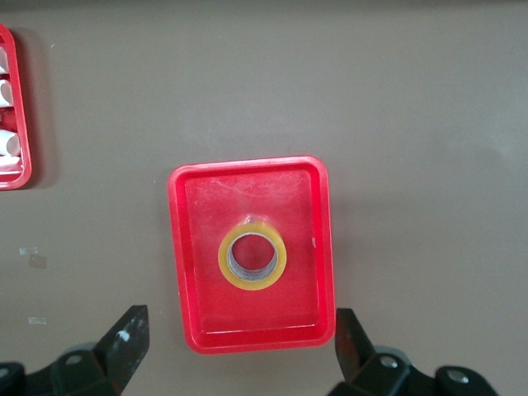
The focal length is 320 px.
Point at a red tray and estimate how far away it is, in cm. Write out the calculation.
Position in the image: (290, 313)
Opposite edges: (245, 161), (260, 349)
Apparent span = sqrt((260 - 245)^2 + (349 - 161)^2) = 189 px
True span: about 32.8 cm
Depth = focal length * true span / apparent span = 320 * 32.8 / 189 = 55.5 cm
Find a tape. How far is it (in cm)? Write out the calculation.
Position in the image: (246, 280)
Opposite edges: (237, 225), (267, 286)
Apparent span = sqrt((267 - 237)^2 + (286 - 225)^2) = 68 px
True span: about 11.3 cm
Depth = focal length * true span / apparent span = 320 * 11.3 / 68 = 53.2 cm
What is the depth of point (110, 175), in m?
0.556
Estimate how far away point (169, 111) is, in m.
0.545
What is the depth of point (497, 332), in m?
0.589
